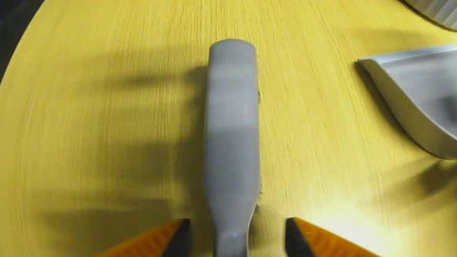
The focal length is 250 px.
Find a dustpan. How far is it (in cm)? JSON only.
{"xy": [442, 99], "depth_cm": 21.4}
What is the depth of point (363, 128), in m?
0.205
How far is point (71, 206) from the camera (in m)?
0.175
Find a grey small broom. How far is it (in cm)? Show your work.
Position in the image: (232, 139)
Opposite edges: (207, 205), (256, 205)
Size in the image = 256 − 207 = 49 px
True size ≈ 2.7 cm
Depth = focal length × true size / size in the image = 250 × 2.7 / 49 = 13.8 cm
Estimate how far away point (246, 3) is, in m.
0.272
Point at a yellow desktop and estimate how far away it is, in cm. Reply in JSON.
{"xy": [91, 139], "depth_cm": 20.3}
